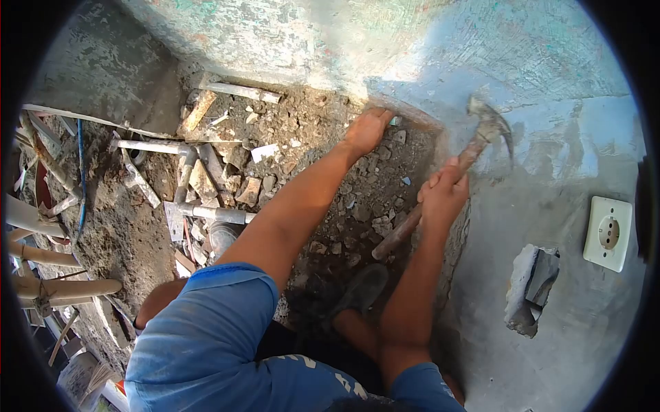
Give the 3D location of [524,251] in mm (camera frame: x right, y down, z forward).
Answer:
(307, 64, 222)

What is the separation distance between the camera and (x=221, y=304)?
0.159 m

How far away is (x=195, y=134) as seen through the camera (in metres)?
0.512

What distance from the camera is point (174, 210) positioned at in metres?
0.546

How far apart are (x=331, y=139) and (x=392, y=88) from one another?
0.212 m

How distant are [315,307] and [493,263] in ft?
1.526

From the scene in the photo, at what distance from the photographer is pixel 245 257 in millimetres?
229

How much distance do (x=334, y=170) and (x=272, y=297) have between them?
225 millimetres

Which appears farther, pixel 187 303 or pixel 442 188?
pixel 442 188

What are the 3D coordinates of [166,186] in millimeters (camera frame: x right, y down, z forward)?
(-546, -78, 550)

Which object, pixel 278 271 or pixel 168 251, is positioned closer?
pixel 278 271

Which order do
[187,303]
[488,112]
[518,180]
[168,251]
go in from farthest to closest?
[168,251] > [518,180] > [488,112] > [187,303]

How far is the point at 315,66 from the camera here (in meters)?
0.359

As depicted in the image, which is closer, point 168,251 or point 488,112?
point 488,112

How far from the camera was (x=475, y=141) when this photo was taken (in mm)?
243

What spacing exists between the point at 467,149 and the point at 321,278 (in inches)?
18.64

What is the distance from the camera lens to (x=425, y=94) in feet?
1.122

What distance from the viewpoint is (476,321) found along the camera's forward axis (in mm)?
289

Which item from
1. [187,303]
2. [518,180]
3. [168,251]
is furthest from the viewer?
[168,251]

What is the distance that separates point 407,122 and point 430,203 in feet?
1.079

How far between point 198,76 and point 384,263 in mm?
780

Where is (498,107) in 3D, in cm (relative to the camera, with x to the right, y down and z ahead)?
(30.3, -18.5, 25.4)

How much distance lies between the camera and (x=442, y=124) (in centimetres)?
44.4
